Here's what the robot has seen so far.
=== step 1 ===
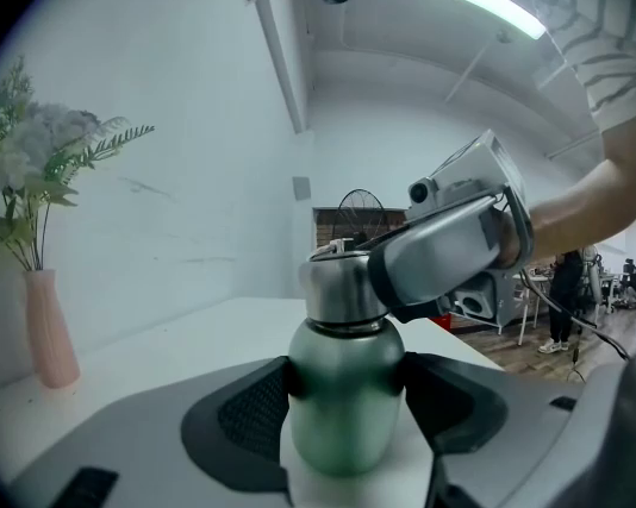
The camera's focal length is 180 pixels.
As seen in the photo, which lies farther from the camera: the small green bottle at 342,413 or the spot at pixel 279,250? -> spot at pixel 279,250
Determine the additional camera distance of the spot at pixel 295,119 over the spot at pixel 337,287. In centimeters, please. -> 136.0
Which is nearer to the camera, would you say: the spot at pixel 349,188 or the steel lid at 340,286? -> steel lid at 340,286
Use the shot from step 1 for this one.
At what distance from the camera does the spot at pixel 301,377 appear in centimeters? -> 7.0
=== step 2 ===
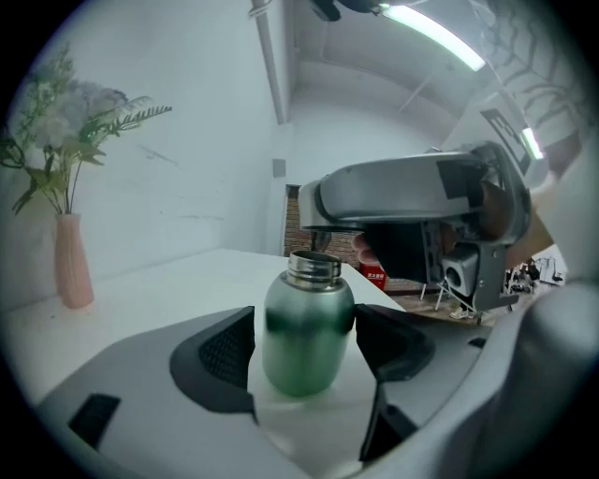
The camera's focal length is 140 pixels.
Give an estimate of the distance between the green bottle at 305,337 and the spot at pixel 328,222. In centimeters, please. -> 8.0
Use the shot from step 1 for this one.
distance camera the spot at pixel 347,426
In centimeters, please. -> 6.0
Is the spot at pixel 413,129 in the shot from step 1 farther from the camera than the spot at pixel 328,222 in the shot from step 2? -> yes
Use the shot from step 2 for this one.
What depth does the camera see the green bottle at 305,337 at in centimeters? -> 8.8
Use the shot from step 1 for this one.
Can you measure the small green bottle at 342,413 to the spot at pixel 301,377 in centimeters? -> 2.4
